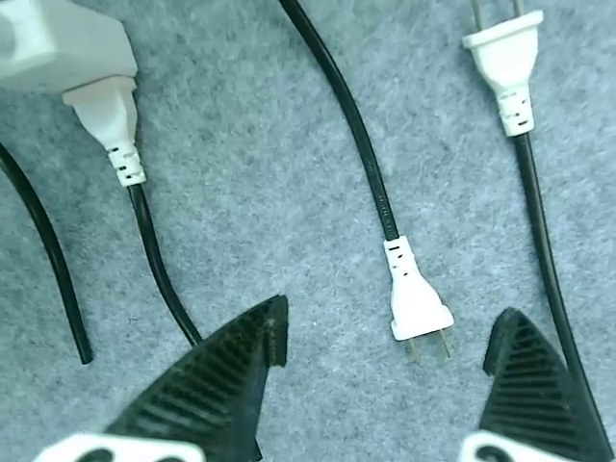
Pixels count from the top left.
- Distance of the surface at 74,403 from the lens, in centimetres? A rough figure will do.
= 21
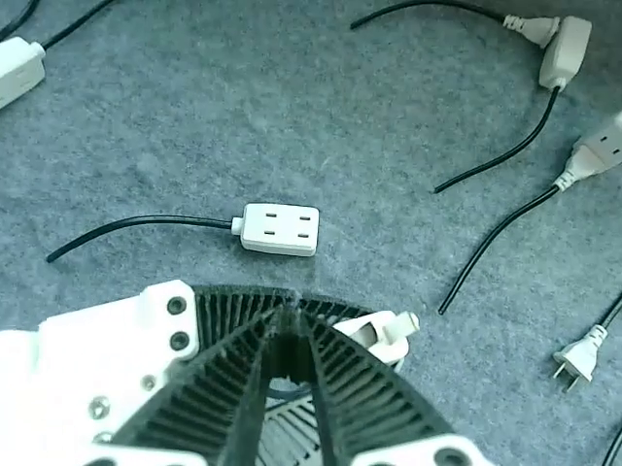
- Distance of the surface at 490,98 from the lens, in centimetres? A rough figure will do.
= 34
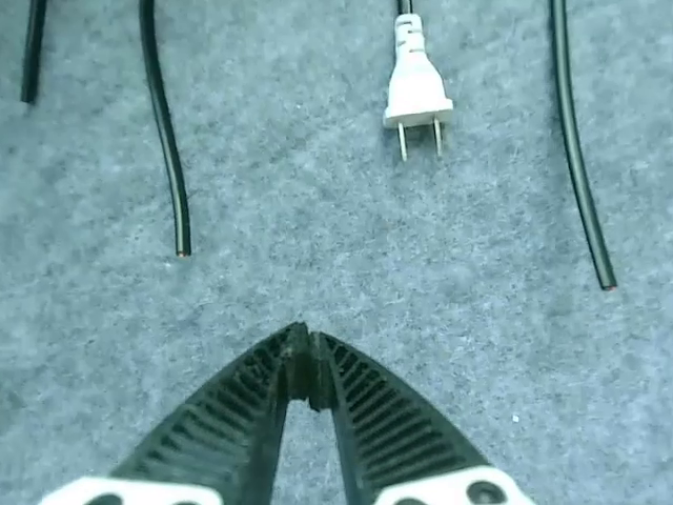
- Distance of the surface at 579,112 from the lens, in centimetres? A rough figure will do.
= 18
